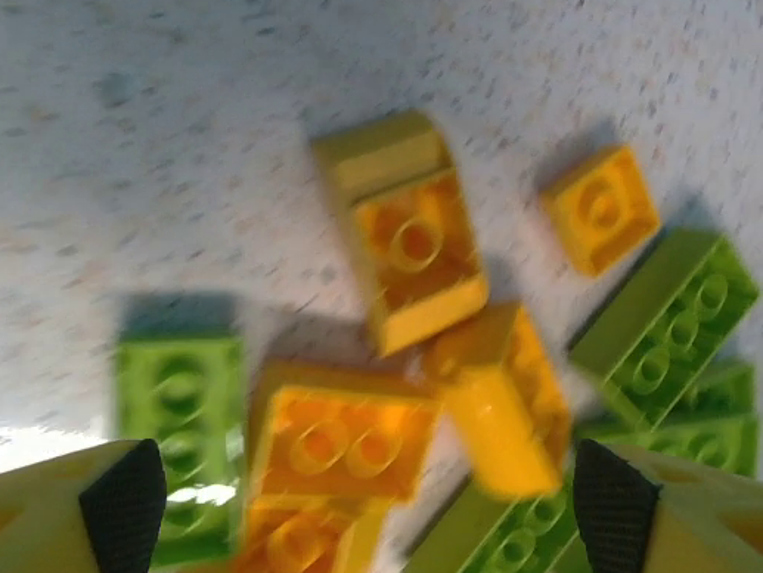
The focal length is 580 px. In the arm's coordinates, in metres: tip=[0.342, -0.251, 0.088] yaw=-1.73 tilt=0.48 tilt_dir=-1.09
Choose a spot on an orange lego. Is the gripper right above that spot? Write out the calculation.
Orange lego: pixel (599, 206)
Spot straight below the gripper: (268, 334)
Offset right in the picture ≈ 0.106 m
Offset up in the picture ≈ 0.033 m
Picture right, in the arm's axes = (cos(yaw), sin(yaw)) = (cos(-1.73), sin(-1.73)) = (-0.159, -0.987)
Picture up, in the arm's axes = (-sin(yaw), cos(yaw)) = (0.987, -0.159)
Move = offset right * picture right + offset up * picture up = 0.106 * (-0.159, -0.987) + 0.033 * (0.987, -0.159) = (0.016, -0.110) m
Target = tip + move = (0.342, -0.251) + (0.016, -0.110) = (0.358, -0.361) m
Length of the move = sqrt(0.016^2 + (-0.110)^2) = 0.111 m
Lined up (within 0.02 m)? 0.111 >= 0.02, so no
